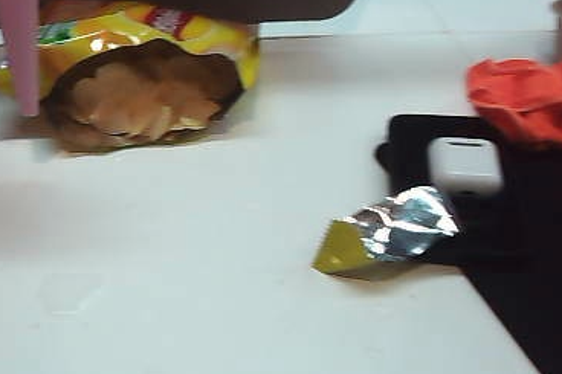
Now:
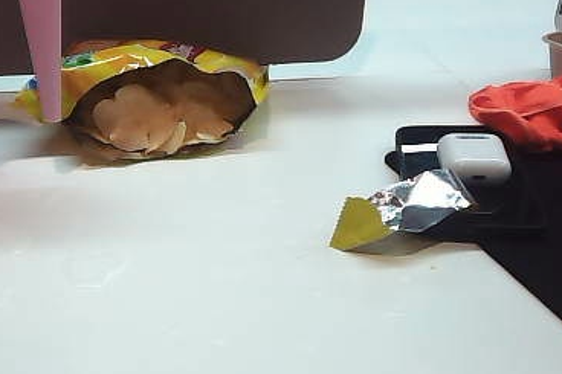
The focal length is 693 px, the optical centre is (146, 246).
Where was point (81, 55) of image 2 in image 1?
[59, 26]
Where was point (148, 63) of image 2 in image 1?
[132, 41]
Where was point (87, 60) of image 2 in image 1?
[66, 34]
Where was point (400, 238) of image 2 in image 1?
[384, 263]
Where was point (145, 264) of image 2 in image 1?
[125, 287]
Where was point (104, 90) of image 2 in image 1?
[84, 69]
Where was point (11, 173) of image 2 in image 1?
out of view
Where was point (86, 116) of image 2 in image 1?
[65, 94]
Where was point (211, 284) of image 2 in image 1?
[191, 314]
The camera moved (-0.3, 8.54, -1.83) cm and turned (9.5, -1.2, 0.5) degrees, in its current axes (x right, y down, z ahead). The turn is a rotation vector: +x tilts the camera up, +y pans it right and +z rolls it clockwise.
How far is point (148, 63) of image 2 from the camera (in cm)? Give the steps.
Same point in image 1: (132, 41)
Lens distortion: small
With the camera's turn undone = (132, 41) rotated by (-9.5, 1.2, -0.5) degrees = (146, 161)
Disparity in y = 161 - 63 = 98 px
Pixels from centre = 161 - 246 = -85 px
Depth = (focal length * move down - pixels from centre * move ahead) / disparity = (693 * 8.54 - (-85) * (-1.83)) / 98 = (5918.22 - 155.55) / 98 = 5762.67 / 98 = 58.8 cm
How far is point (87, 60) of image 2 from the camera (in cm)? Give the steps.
Same point in image 1: (66, 34)
Lens distortion: small
With the camera's turn undone = (66, 34) rotated by (-9.5, 1.2, -0.5) degrees = (82, 156)
Disparity in y = 156 - 60 = 96 px
Pixels from centre = 156 - 246 = -90 px
Depth = (focal length * move down - pixels from centre * move ahead) / disparity = (693 * 8.54 - (-90) * (-1.83)) / 96 = (5918.22 - 164.7) / 96 = 5753.52 / 96 = 59.9 cm
